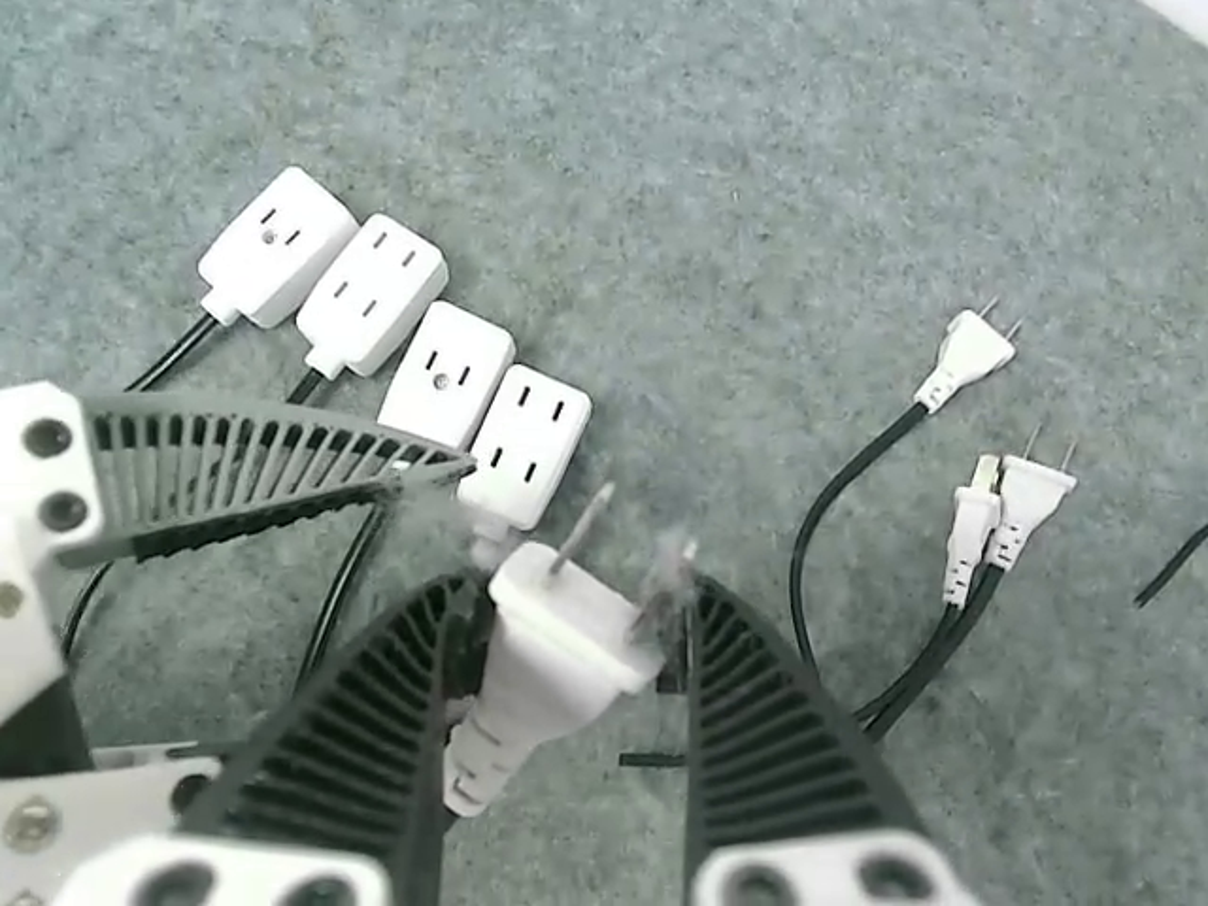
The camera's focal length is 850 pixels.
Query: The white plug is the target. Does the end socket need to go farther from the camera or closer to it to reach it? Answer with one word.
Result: closer
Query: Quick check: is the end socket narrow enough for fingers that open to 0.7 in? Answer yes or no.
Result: no
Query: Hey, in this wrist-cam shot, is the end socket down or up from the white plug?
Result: up
